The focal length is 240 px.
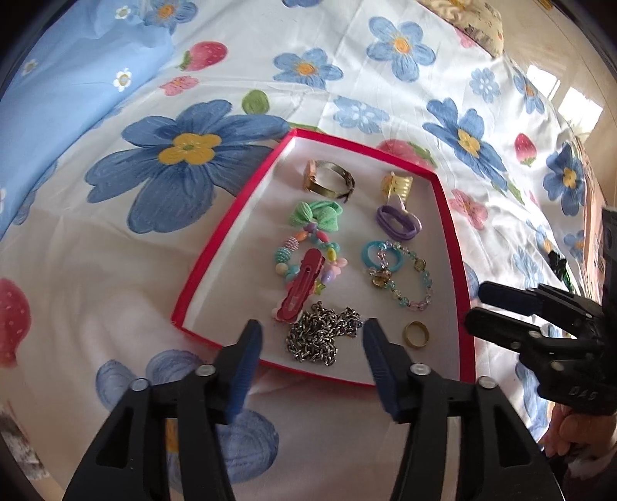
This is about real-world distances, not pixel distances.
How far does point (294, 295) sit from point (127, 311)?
5.55 inches

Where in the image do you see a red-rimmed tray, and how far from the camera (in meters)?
(228, 224), 0.199 meters

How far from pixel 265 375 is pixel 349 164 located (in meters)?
0.283

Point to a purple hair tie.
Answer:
(397, 222)

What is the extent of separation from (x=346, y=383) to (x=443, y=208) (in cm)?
24.4

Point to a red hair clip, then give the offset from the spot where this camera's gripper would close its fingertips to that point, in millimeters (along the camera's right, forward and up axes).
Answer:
(301, 291), offset (-7, 52, 13)

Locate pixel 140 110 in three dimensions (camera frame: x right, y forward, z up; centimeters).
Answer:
(-31.4, 29.4, 28.2)

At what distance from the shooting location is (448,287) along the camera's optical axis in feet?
0.718

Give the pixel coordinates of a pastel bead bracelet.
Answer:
[305,251]

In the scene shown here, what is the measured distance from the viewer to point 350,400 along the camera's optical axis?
15.4cm

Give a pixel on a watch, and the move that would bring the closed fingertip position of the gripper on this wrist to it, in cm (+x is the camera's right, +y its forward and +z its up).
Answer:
(328, 181), offset (2.2, 15.5, 13.5)

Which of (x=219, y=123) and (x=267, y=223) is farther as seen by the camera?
(x=219, y=123)

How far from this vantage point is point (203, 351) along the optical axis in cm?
15.4

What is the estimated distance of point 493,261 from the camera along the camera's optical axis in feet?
0.886

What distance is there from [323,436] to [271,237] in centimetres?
17.4

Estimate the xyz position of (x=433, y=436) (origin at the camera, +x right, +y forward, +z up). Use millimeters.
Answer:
(34, 47, -48)

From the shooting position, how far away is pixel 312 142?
323 mm

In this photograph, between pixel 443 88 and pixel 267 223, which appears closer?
pixel 267 223

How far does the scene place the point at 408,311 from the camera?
20.2 centimetres

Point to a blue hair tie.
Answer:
(380, 253)

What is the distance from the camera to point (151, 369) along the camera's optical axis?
132 millimetres

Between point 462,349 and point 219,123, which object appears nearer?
point 462,349

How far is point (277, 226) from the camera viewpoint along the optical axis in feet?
0.759
